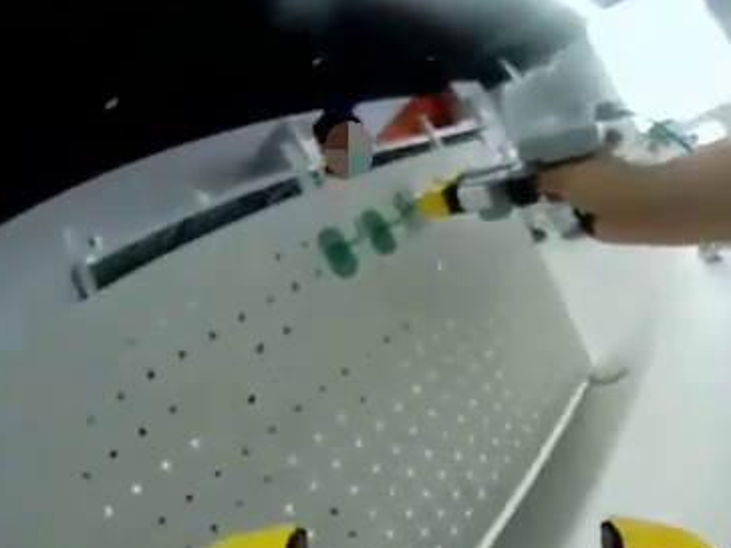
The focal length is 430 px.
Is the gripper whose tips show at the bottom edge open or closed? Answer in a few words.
It is open.
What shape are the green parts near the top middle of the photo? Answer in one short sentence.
The green parts are rounded ovals.
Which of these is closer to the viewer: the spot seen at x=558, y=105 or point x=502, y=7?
The spot seen at x=558, y=105.
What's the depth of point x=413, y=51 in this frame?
3.61 m.
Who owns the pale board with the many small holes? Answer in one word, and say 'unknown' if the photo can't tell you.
Unknown
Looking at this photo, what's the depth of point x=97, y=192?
2.40 m.
